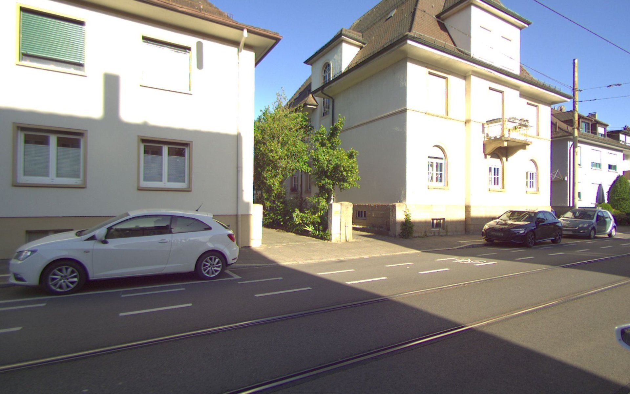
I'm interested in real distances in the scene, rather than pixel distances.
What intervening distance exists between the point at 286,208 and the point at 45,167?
31.8 ft

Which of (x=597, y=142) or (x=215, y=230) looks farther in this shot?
(x=597, y=142)

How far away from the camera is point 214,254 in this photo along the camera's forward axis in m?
6.74

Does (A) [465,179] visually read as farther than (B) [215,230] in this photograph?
Yes

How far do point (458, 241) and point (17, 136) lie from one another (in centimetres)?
1487

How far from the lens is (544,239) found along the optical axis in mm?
14792

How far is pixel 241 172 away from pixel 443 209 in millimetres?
10429

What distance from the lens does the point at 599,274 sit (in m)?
6.92

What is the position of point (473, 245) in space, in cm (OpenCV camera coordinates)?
(614, 176, 1270)

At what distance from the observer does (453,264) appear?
831 cm

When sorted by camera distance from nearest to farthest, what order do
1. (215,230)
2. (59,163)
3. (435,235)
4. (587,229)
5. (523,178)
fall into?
(215,230), (59,163), (435,235), (587,229), (523,178)

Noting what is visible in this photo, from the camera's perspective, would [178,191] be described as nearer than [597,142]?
Yes

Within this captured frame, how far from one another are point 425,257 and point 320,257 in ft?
10.2

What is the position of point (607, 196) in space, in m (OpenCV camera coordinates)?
(25.92, -0.25, 28.86)

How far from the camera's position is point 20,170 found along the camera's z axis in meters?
8.30

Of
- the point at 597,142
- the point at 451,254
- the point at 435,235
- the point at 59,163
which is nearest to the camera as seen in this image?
the point at 59,163

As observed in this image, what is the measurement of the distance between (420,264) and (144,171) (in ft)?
27.5

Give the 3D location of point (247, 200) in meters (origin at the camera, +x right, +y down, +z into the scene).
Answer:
(-2.40, 0.02, 11.07)

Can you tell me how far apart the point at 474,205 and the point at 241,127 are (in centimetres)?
1273

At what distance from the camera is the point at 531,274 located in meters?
6.89

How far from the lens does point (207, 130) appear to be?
10.4m

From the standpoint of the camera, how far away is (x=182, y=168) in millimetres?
10153

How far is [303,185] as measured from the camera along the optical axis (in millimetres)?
24981
